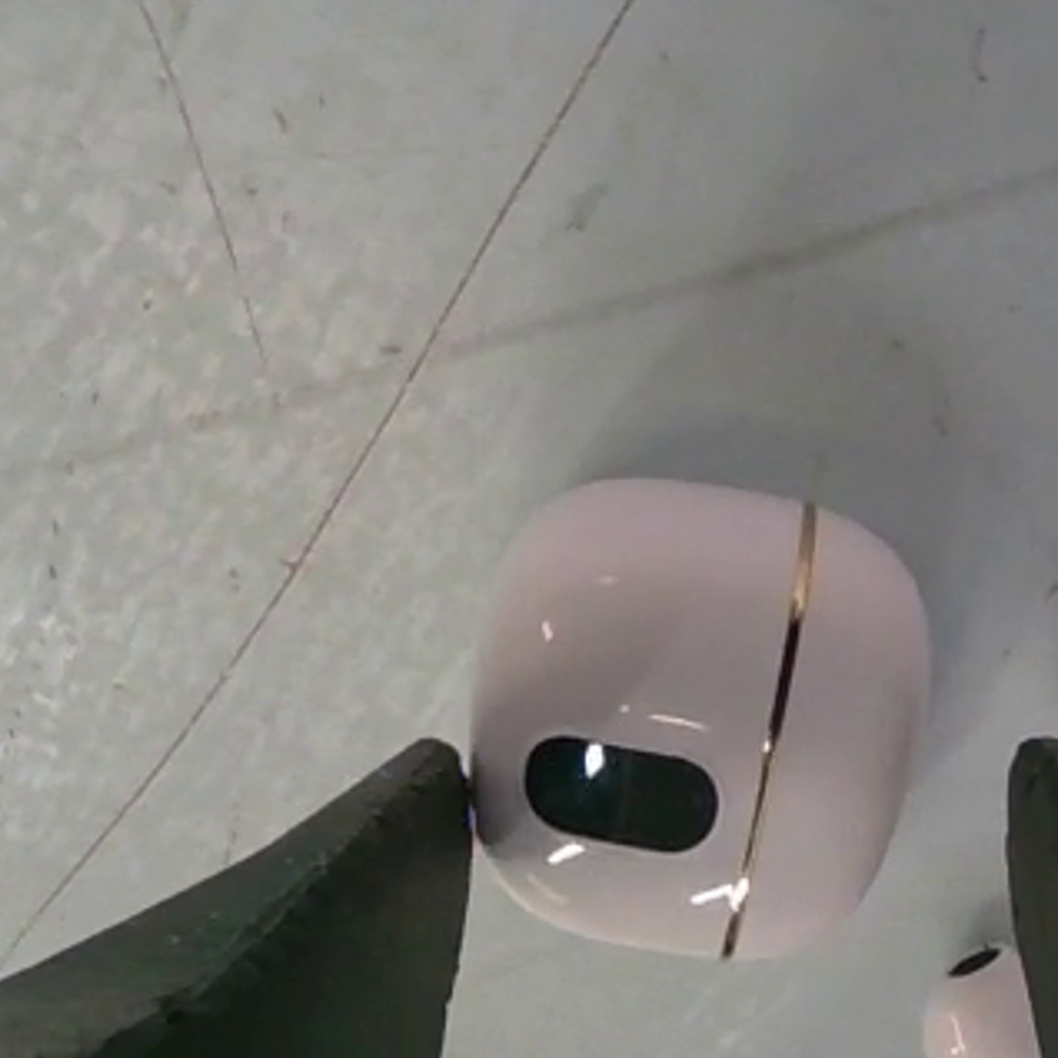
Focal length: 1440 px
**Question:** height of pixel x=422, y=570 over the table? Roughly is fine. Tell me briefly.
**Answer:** Relative to the table, the height of pixel x=422, y=570 is 0 cm.

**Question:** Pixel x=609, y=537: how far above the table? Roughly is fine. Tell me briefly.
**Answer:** Relative to the table, the height of pixel x=609, y=537 is 2 cm.

